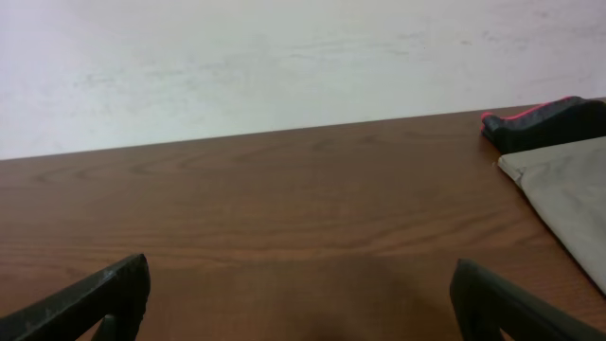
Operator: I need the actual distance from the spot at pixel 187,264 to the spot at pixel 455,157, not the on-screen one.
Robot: Roughly 0.395 meters.
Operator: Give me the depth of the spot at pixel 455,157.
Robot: The camera is 0.456 meters from the spot at pixel 455,157.
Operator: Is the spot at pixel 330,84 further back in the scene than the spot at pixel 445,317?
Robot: Yes.
